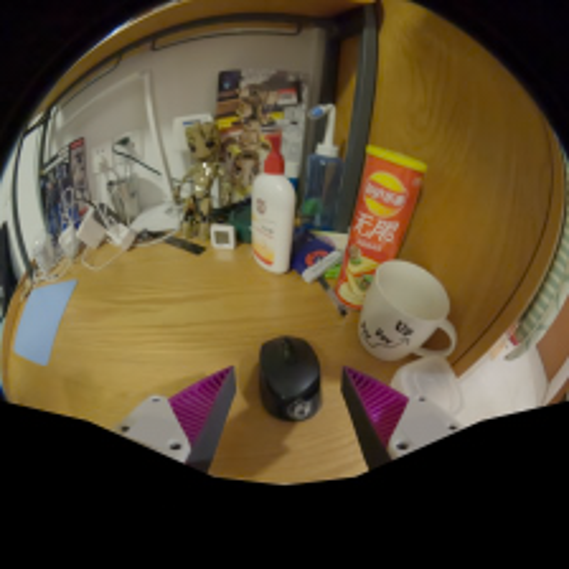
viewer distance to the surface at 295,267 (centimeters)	34.9
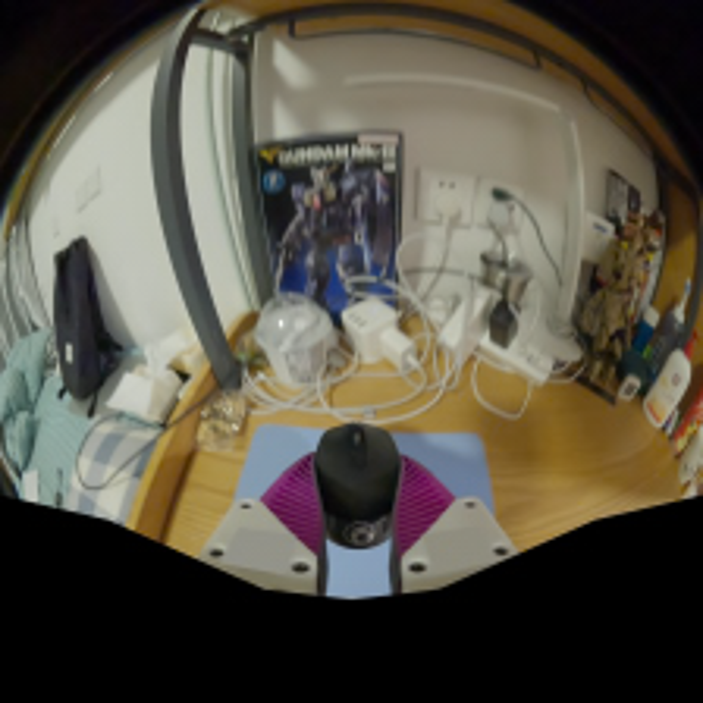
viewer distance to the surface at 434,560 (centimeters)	6.5
